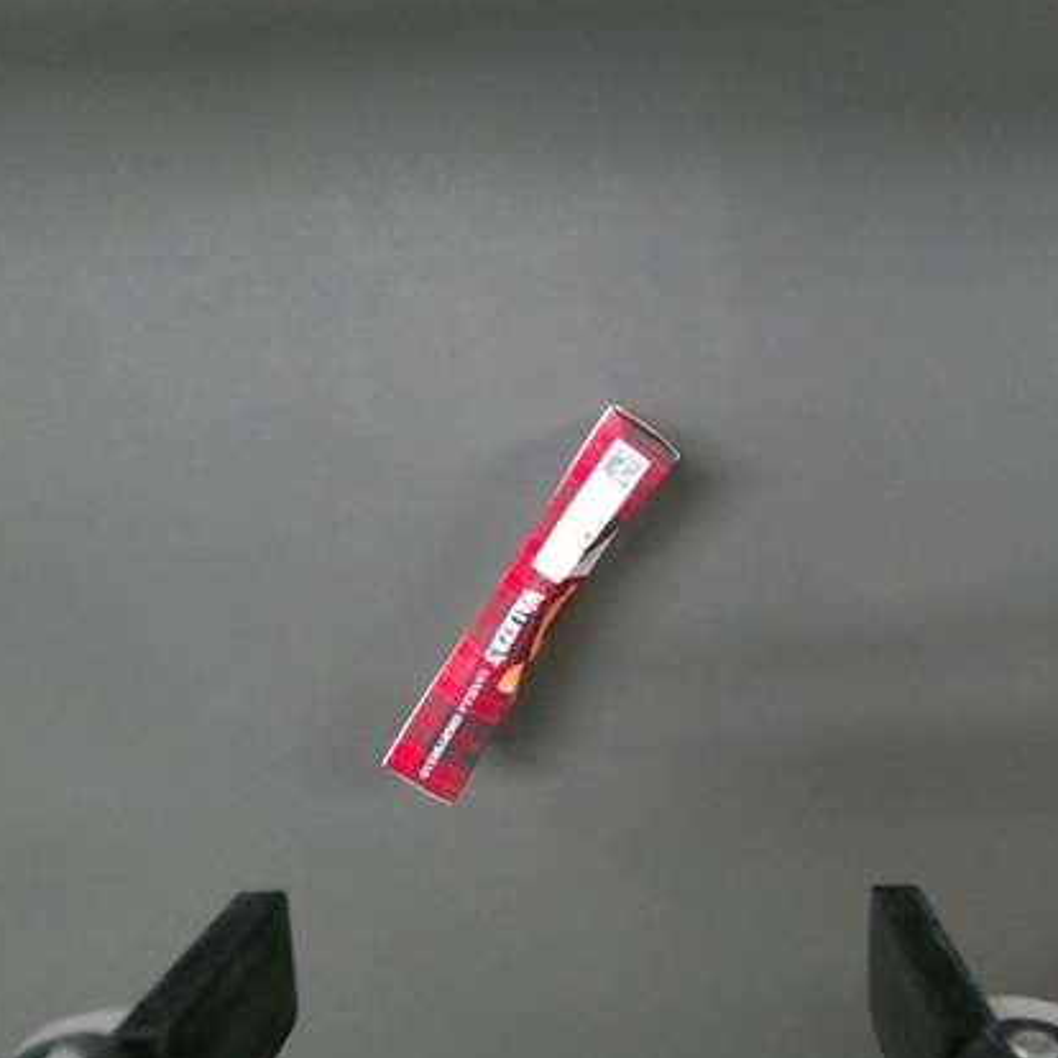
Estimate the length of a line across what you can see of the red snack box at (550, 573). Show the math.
Physical size ≈ 22.0 cm
Endpoints: (412, 786), (648, 424)
Size in the image = √((648 − 412)² + (786 − 424)²) = 432 px
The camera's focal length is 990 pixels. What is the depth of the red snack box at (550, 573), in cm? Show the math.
Distance from the camera = focal length × physical size / size in the image = 990 × 22.0 / 432 = 50.4 cm
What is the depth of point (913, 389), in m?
0.547
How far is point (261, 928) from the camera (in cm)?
12.9
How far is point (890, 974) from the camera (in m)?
0.127
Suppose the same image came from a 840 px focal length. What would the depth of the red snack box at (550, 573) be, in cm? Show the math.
Distance from the camera = focal length × physical size / size in the image = 840 × 22.0 / 432 = 42.8 cm
